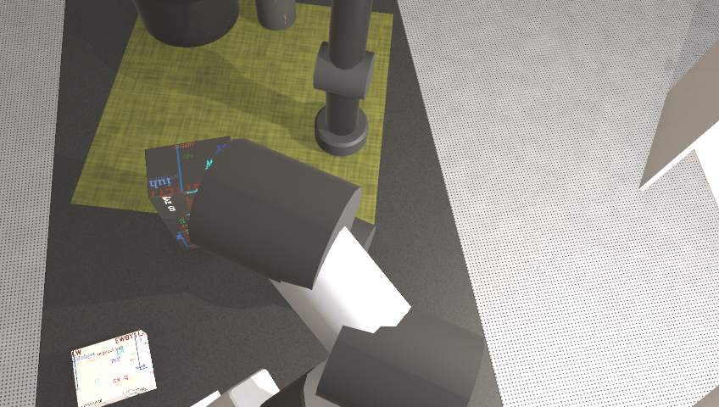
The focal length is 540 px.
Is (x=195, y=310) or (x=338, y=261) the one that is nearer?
(x=338, y=261)

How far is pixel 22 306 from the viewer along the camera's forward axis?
1.352 metres

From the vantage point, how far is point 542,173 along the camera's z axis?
5.272 feet

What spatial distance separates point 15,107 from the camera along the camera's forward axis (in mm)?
1593

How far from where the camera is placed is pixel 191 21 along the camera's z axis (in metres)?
0.849

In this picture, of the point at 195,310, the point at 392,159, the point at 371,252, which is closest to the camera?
the point at 195,310

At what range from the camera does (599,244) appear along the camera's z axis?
1520mm

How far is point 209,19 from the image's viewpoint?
0.862m

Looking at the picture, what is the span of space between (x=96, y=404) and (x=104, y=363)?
47 millimetres

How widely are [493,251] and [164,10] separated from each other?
1.031 m

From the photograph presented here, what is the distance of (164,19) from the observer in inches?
33.15

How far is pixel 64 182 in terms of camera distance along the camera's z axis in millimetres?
784

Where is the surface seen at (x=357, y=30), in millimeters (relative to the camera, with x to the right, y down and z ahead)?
(-2, -201, 632)

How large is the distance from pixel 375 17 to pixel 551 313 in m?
0.910

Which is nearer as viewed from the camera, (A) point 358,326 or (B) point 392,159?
(A) point 358,326

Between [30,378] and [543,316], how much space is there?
1.269 m

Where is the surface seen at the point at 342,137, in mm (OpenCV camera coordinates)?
(-24, -97, 803)
